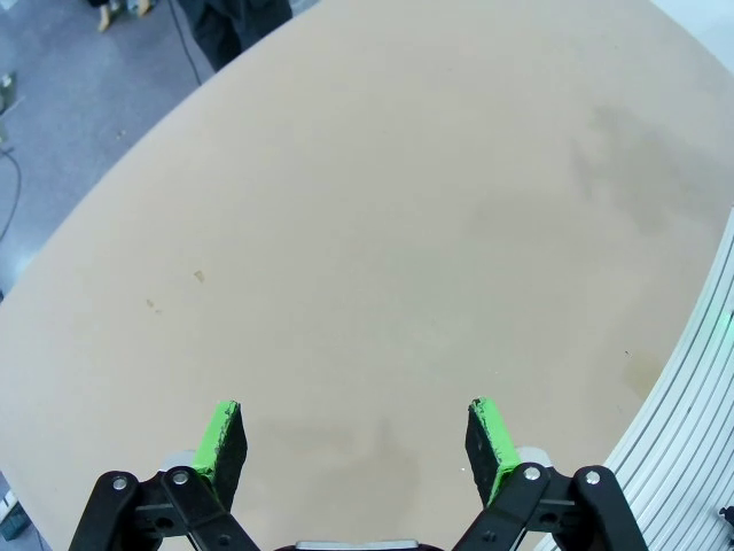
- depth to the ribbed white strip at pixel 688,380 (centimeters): 34
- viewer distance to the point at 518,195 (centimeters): 39
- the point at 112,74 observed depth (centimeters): 212
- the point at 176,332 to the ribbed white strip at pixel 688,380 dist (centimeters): 54
